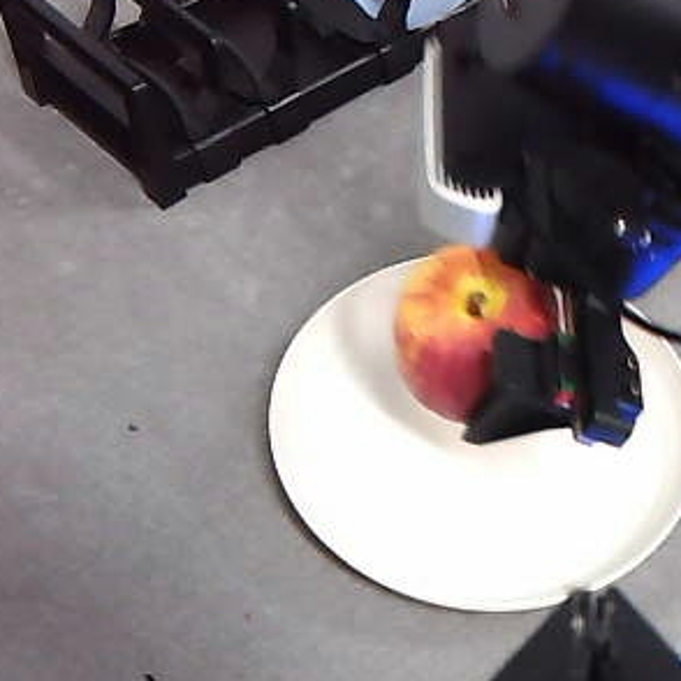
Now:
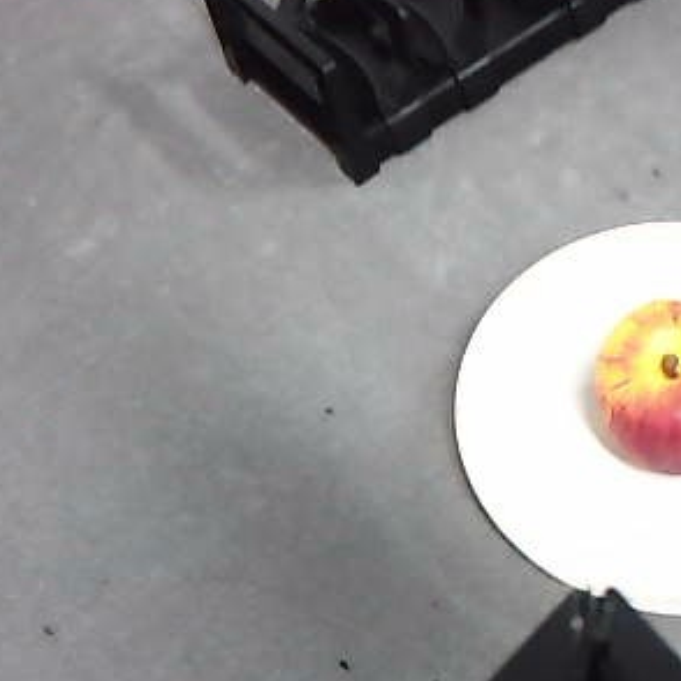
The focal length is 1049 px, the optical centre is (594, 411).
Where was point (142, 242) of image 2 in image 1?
out of view
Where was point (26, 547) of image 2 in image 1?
out of view
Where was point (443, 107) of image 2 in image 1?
[254, 137]
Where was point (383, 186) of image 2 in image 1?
[189, 211]
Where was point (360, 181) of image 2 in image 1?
[165, 205]
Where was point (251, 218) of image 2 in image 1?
[47, 237]
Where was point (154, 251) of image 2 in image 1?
out of view
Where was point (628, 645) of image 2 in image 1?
on the gripper
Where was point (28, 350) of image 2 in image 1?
out of view
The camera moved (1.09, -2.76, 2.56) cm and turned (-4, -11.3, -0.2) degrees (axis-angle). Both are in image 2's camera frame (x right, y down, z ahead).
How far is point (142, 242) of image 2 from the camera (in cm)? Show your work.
Same point in image 1: out of view, so can't triangulate
Depth by eye ≈ 54.0 cm
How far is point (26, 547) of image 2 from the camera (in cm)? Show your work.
Same point in image 1: out of view, so can't triangulate
Depth by eye ≈ 45.6 cm
